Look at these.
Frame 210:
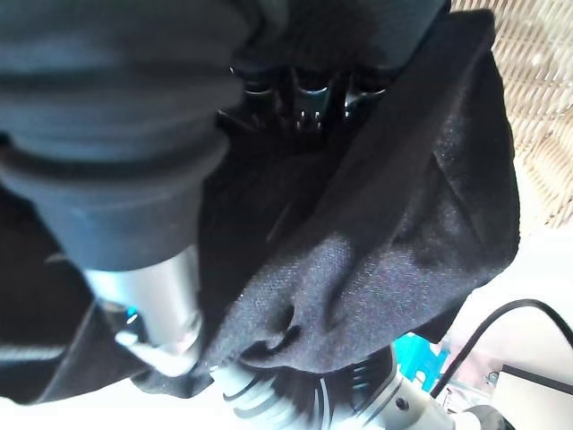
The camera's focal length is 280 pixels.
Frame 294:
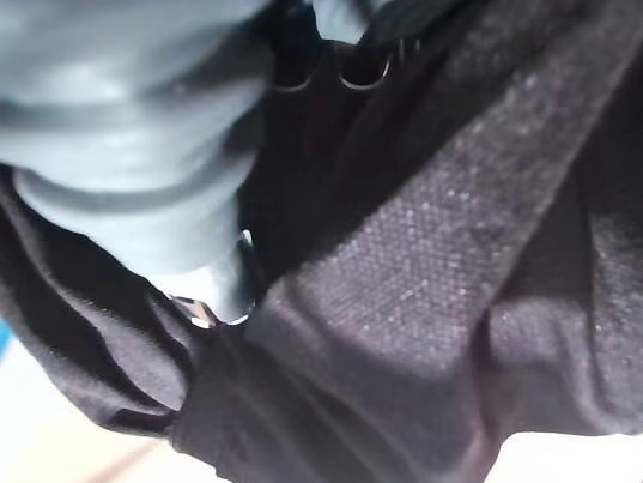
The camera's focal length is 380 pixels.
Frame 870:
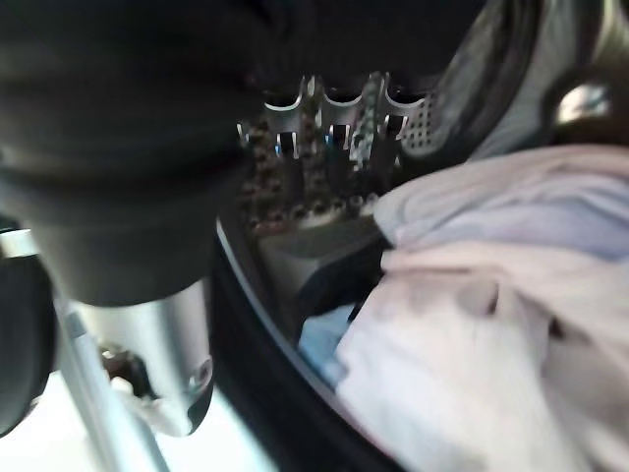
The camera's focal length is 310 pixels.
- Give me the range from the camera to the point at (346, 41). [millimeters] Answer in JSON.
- {"answer_mm": 60}
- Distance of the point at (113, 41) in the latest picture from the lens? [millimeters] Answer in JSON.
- {"answer_mm": 40}
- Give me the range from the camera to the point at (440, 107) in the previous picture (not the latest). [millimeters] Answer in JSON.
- {"answer_mm": 70}
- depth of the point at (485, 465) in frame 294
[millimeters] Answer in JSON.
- {"answer_mm": 101}
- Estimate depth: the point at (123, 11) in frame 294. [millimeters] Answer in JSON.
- {"answer_mm": 45}
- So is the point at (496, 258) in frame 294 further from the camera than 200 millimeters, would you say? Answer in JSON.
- {"answer": false}
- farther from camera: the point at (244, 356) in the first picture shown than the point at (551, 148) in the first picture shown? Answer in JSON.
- {"answer": false}
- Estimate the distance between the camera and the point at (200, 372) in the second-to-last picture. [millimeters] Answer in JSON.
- {"answer_mm": 107}
